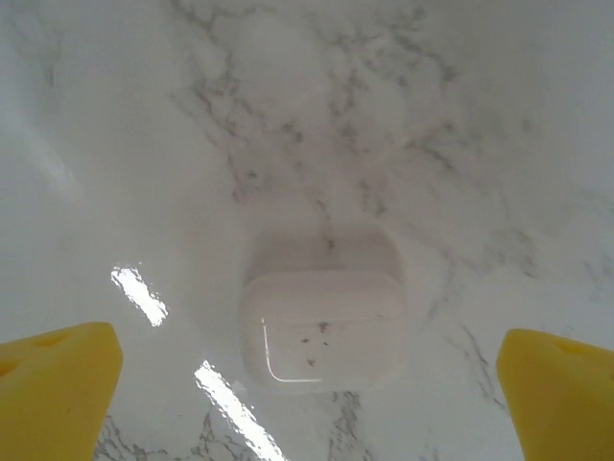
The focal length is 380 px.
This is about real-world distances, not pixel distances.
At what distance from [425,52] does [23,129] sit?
0.483 feet

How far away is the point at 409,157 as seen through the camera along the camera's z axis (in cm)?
14.0

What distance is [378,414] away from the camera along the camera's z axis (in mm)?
152

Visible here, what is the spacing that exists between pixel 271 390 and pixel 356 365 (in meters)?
0.031

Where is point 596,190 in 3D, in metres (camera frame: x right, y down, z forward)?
(0.113, -0.015, 0.144)

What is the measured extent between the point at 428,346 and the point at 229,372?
0.079m

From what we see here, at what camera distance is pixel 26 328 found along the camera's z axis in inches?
5.58

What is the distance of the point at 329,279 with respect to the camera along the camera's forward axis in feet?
0.432

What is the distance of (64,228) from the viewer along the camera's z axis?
0.138m

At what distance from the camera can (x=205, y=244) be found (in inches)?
5.54

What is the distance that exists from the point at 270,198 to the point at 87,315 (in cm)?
8.3

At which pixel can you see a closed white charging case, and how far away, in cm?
[321, 322], 12.6 cm

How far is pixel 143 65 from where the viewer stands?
13.2 cm

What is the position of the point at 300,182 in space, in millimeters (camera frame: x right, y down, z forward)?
(-1, -17, 140)

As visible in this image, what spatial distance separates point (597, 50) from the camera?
13.8 cm
